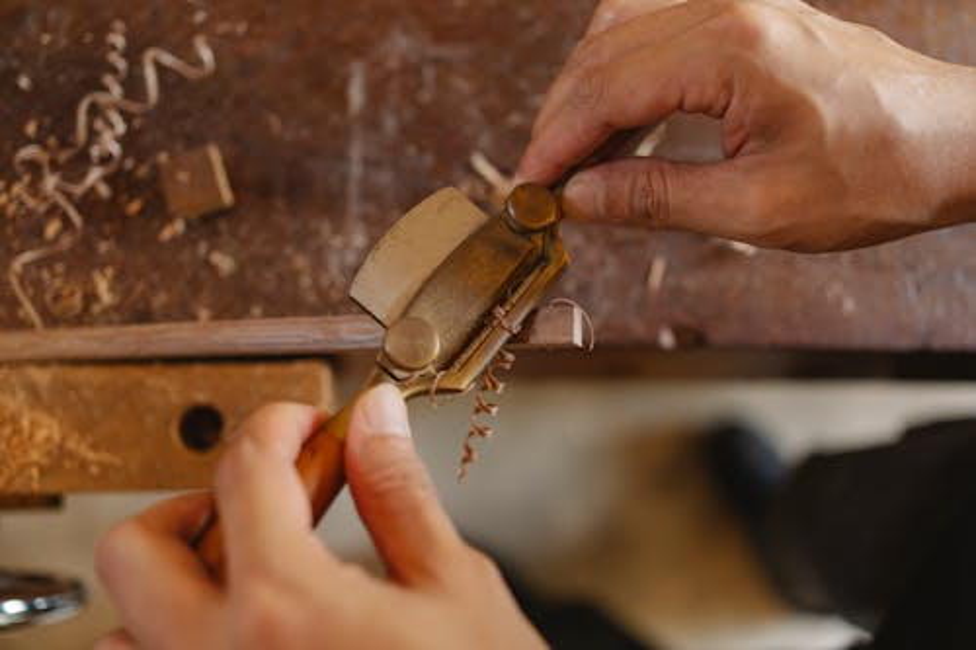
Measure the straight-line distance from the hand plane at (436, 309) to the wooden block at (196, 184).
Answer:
138 mm
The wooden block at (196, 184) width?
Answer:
25 mm
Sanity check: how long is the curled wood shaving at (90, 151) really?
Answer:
118 mm
